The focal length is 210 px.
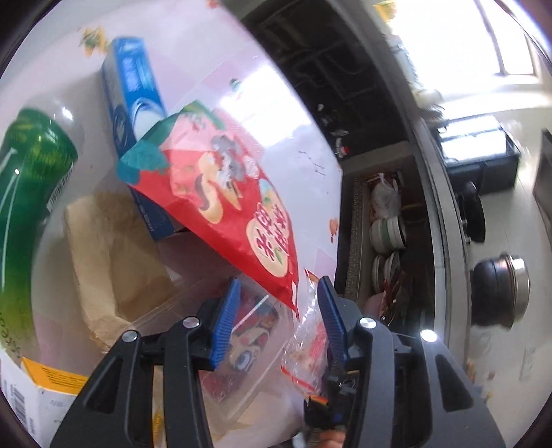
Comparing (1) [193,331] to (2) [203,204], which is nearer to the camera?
(1) [193,331]

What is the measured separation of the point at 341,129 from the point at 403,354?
4.325 feet

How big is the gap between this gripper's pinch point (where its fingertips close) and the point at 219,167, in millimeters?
90

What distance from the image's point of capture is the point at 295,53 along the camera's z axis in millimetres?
1002

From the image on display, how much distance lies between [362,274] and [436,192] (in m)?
0.429

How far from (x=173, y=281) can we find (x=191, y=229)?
0.292ft

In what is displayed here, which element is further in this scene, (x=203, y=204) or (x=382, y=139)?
(x=382, y=139)

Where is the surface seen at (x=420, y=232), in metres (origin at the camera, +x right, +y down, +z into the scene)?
(0.894, 0.010, 1.100)

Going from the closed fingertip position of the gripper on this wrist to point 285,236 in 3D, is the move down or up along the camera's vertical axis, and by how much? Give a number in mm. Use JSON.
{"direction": "up", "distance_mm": 30}

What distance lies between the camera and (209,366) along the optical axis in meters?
0.064

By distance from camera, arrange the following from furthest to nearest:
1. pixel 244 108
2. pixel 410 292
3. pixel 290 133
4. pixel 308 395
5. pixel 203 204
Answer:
pixel 410 292
pixel 290 133
pixel 244 108
pixel 308 395
pixel 203 204

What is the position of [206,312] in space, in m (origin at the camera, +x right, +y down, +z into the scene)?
(-0.032, 0.037, 0.087)

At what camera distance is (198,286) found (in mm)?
185

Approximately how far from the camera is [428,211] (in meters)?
0.628

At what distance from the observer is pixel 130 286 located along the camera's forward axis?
13.2cm

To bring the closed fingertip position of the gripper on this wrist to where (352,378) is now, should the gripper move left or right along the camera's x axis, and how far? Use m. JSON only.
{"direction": "right", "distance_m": 0.085}

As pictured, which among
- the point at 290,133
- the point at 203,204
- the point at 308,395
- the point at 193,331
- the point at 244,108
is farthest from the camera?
the point at 290,133

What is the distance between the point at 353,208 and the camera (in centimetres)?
94.5

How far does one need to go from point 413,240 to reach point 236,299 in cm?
131.5

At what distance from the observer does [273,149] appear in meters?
0.309

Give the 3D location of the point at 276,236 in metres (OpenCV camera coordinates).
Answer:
(0.000, 0.005, 0.189)

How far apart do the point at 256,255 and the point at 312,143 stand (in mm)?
339

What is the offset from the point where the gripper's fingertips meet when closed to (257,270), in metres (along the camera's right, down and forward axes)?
(-0.013, -0.008, 0.011)

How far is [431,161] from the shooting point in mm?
658

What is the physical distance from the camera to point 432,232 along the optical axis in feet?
1.914

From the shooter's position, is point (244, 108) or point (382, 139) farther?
point (382, 139)

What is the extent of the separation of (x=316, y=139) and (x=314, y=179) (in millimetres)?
112
